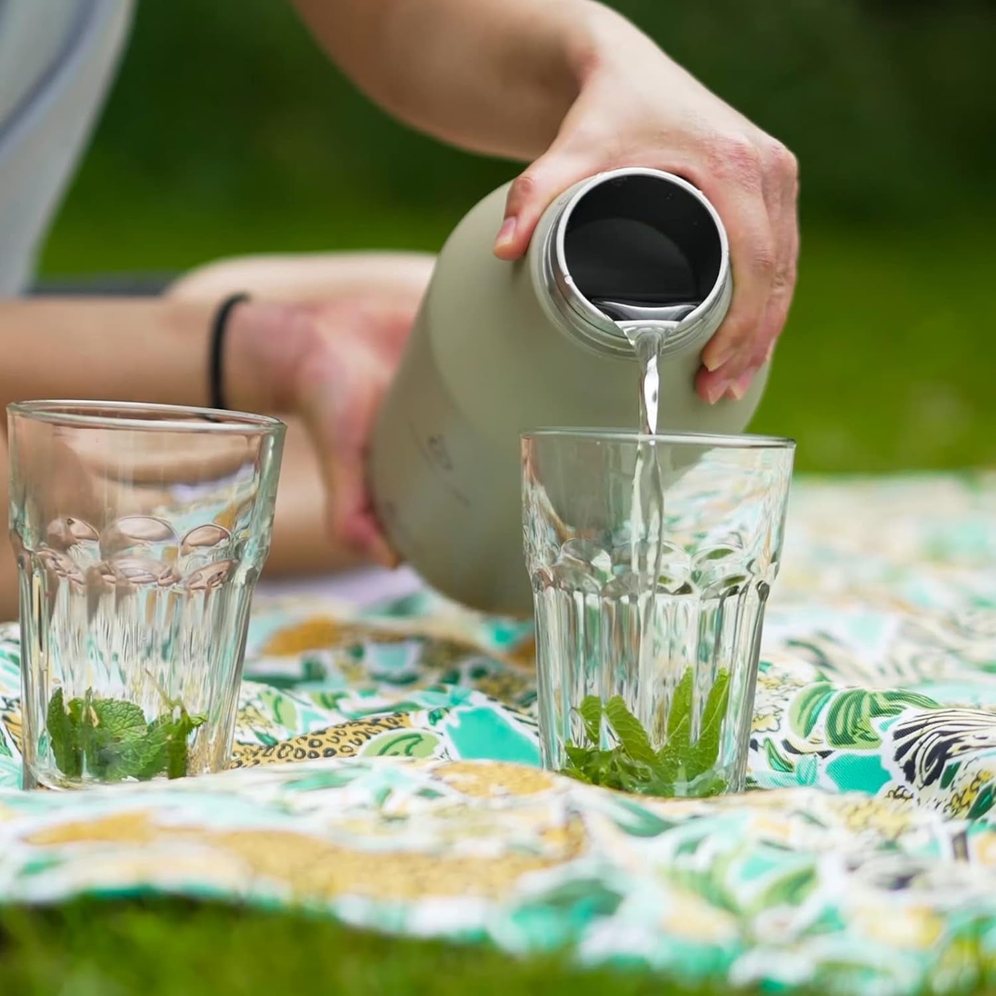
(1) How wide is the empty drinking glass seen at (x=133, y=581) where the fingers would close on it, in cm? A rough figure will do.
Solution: 7 cm
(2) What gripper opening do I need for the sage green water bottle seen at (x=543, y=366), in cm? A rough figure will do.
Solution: 11 cm
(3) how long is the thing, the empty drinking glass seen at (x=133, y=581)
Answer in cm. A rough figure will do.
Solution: 11 cm
